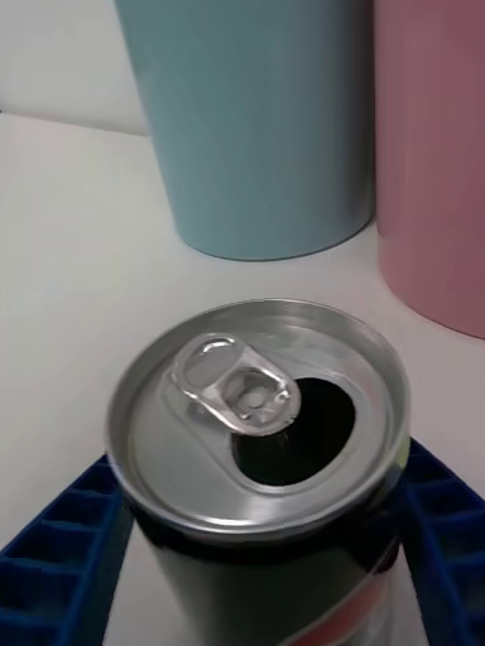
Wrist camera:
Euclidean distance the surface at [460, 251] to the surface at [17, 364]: 226 millimeters
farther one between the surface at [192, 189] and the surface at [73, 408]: The surface at [192, 189]
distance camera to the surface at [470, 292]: 217 millimeters
